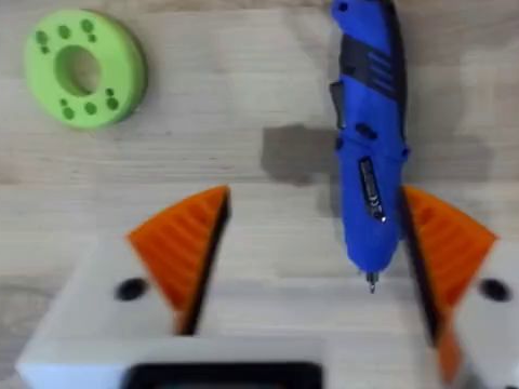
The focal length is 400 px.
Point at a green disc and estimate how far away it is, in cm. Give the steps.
Position in the image: (74, 30)
Edges: (26, 69), (145, 69)
Apparent size = 145 − 26 = 119 px
True size ≈ 9.1 cm
Distance from the camera = focal length × true size ÷ apparent size = 400 × 9.1 ÷ 119 = 30.6 cm
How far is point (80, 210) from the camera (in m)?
0.359
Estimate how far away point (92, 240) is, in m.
0.367
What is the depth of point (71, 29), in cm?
29.4
